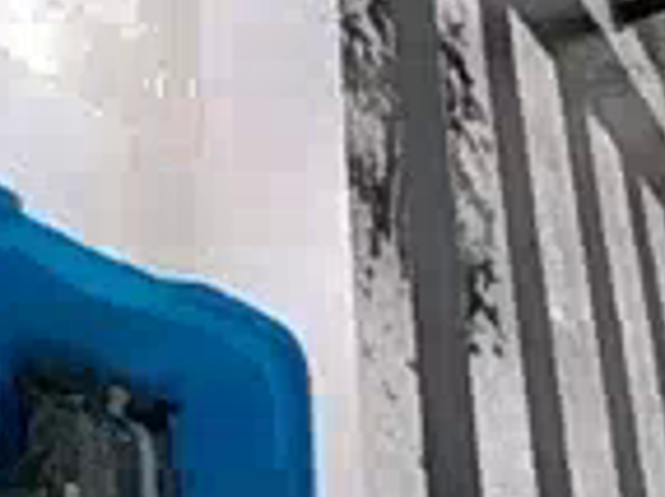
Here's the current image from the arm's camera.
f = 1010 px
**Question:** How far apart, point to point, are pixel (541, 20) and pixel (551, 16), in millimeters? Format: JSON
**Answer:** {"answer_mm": 163}

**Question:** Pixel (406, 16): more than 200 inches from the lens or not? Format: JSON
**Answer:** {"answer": false}

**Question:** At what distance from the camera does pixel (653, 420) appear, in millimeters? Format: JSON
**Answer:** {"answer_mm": 4412}

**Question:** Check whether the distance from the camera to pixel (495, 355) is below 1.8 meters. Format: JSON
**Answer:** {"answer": false}

